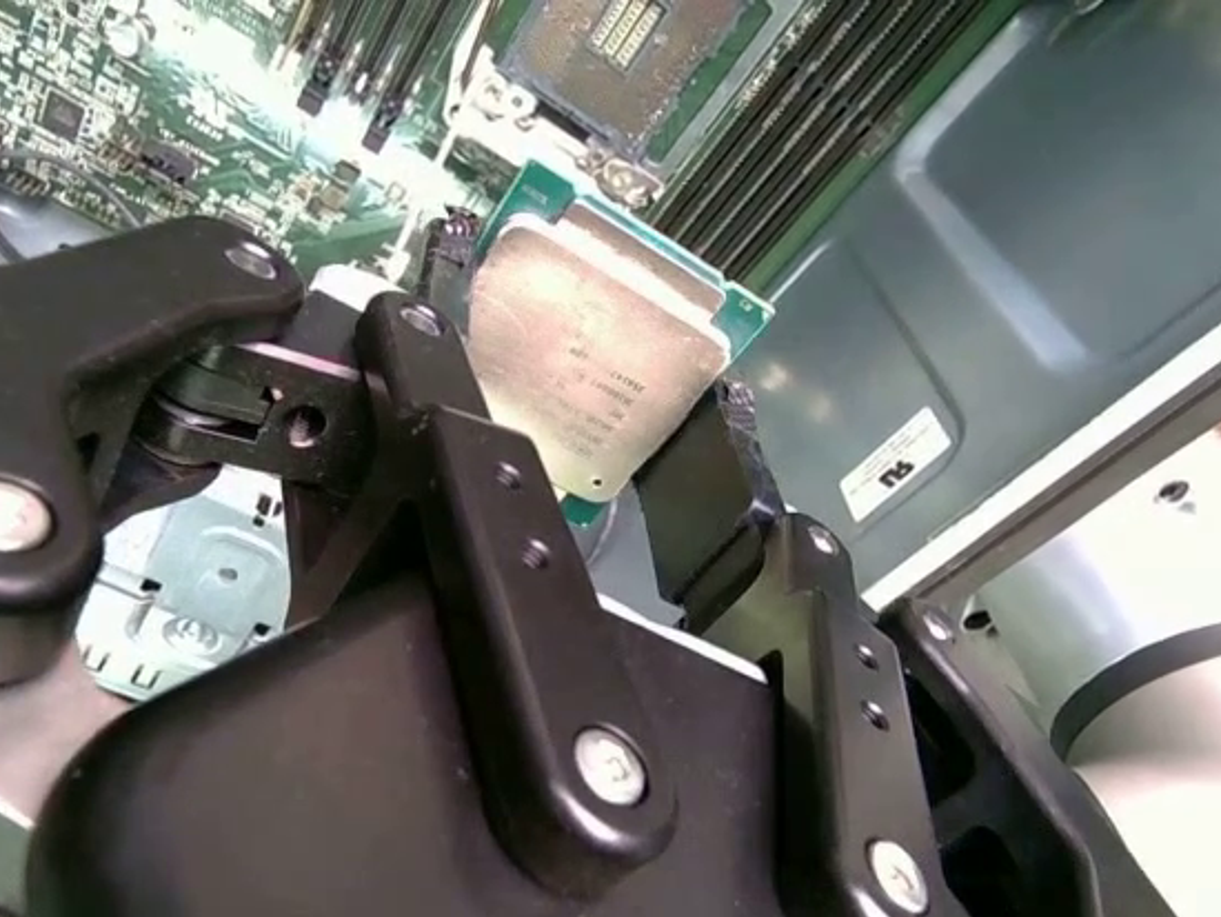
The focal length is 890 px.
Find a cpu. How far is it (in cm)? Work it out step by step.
Pixel: (589, 358)
Opposite edges: (481, 253), (679, 421)
Apparent size = sqrt((679 - 481)**2 + (421 - 253)**2) = 260 px
Actual size ~ 4.6 cm
Distance from the camera = focal length * actual size / apparent size = 890 * 4.6 / 260 = 15.7 cm
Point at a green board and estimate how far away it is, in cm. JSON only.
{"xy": [81, 92], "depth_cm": 26.3}
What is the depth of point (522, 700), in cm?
7.1
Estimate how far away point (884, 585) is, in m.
0.194
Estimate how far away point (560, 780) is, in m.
0.066
